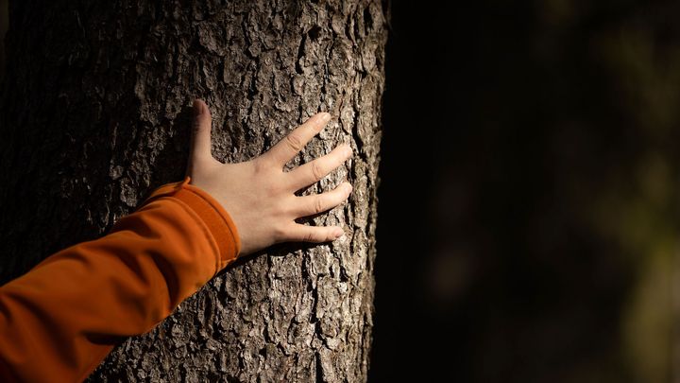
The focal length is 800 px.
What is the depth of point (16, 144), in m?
0.800
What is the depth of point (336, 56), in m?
0.788
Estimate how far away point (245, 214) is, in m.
0.729
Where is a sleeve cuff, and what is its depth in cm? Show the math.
Position in the image: (208, 217)
Endpoints: (173, 182), (240, 252)
Size in pixels = √((240 − 173)² + (252 − 182)²) = 97 px
Physical size ≈ 8.6 cm
Distance from the camera = focal length × physical size / size in pixels = 800 × 8.6 / 97 = 70.9 cm
